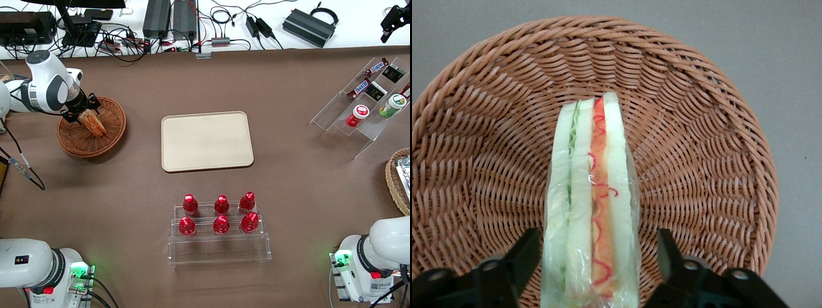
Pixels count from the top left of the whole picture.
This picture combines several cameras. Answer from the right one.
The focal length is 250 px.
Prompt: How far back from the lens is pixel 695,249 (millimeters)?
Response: 236 millimeters

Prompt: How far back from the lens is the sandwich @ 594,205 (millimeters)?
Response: 137 millimeters

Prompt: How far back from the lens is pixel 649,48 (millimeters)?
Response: 168 millimeters

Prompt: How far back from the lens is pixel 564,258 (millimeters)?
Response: 124 millimeters

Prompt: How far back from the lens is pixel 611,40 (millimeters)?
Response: 172 millimeters

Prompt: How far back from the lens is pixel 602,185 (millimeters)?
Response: 143 millimeters

